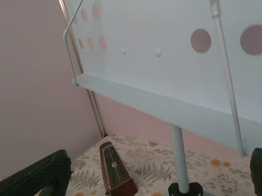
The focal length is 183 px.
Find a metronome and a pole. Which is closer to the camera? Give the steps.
Metronome: pixel (115, 168), depth ≈ 58.6 cm
Pole: pixel (177, 156), depth ≈ 28.8 cm
Comparison: 28.8 < 58.6
Closer to the camera: pole
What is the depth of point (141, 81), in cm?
22.6
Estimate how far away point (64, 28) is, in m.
0.835
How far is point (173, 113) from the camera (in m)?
0.165
